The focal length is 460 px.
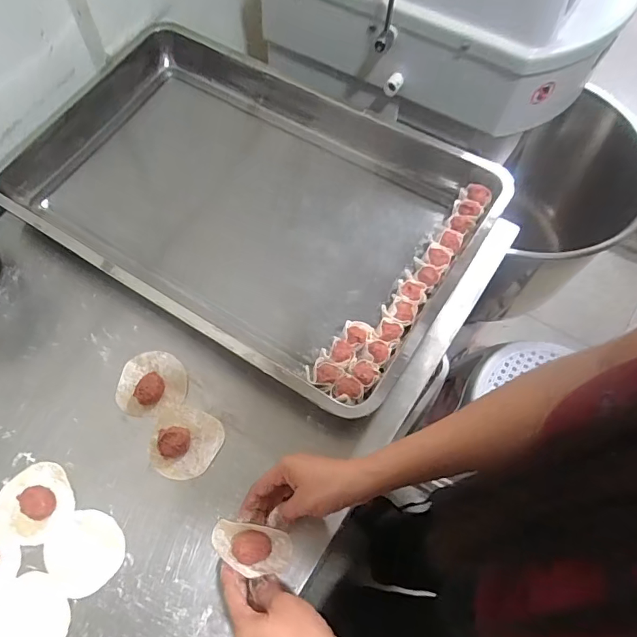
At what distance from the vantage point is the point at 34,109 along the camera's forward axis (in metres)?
0.656

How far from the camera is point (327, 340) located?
1.851ft

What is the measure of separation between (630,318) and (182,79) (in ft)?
5.021

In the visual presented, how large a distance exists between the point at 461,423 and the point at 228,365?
275 mm

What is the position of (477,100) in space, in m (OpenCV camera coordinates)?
(0.231, -0.317, 0.769)

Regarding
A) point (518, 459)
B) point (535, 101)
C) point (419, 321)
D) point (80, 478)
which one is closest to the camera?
point (518, 459)

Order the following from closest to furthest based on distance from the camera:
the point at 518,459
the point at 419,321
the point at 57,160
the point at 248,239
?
the point at 518,459 → the point at 419,321 → the point at 248,239 → the point at 57,160

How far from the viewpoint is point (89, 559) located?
1.419 feet

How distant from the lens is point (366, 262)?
639mm

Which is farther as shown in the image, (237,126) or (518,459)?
(237,126)

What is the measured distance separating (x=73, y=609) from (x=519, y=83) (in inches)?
33.53

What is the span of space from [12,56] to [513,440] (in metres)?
0.745

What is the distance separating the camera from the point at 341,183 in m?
0.686

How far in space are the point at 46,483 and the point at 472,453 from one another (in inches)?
17.21

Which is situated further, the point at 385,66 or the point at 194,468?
the point at 385,66

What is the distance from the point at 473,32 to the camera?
0.707 metres

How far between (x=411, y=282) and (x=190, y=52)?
50.3 centimetres

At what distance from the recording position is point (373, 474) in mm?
400

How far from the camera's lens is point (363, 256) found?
644 mm

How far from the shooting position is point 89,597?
0.415m

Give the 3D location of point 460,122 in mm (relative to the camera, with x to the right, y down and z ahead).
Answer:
(220, -304, 815)

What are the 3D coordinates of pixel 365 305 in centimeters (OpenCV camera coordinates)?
(5.6, -1.2, 59.7)
